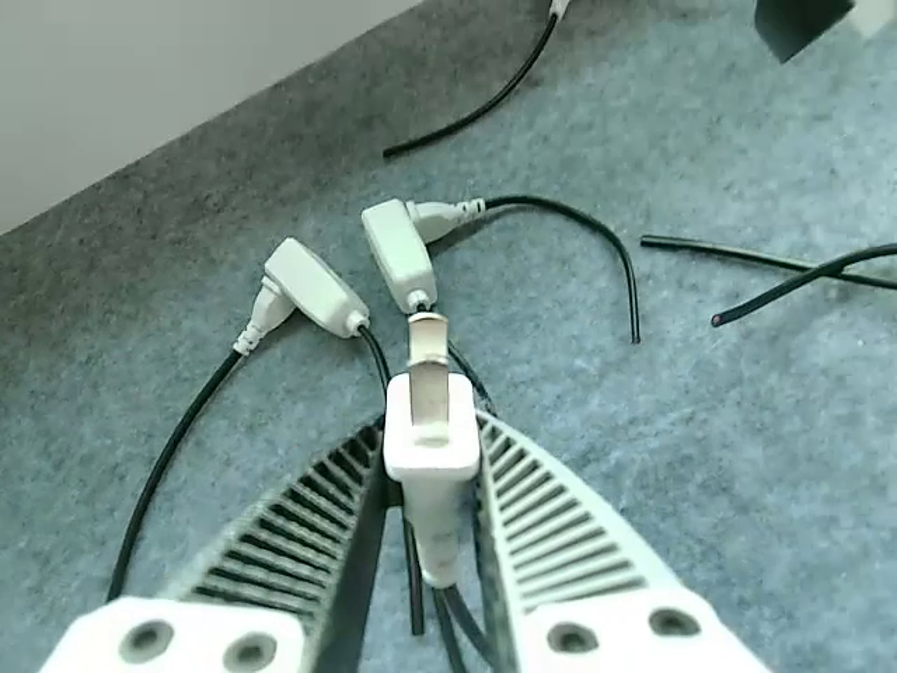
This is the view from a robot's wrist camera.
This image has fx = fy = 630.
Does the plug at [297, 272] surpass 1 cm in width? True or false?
True.
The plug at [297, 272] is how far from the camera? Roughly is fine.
~0.29 m.
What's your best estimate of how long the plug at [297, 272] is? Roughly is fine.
~0.05 m.
